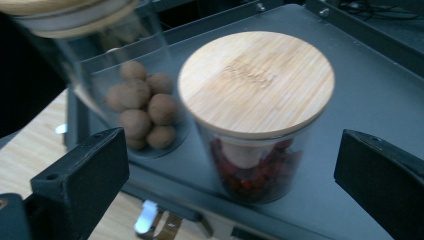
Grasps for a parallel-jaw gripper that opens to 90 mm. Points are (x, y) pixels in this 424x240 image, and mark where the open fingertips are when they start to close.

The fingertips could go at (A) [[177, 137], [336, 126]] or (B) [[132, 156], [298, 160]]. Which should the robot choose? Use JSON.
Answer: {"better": "A", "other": "finger_hits_object"}

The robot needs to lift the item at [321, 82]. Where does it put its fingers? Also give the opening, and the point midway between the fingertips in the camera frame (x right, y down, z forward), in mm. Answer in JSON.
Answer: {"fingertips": [[179, 114], [332, 117]], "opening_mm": 83, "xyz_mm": [22, -2, 120]}

